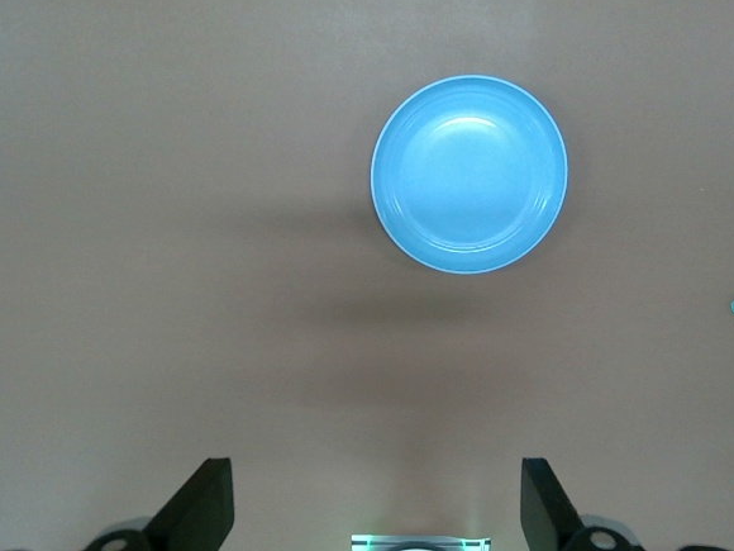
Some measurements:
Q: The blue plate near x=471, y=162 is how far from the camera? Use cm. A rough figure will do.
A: 50
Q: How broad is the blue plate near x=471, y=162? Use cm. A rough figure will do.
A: 20
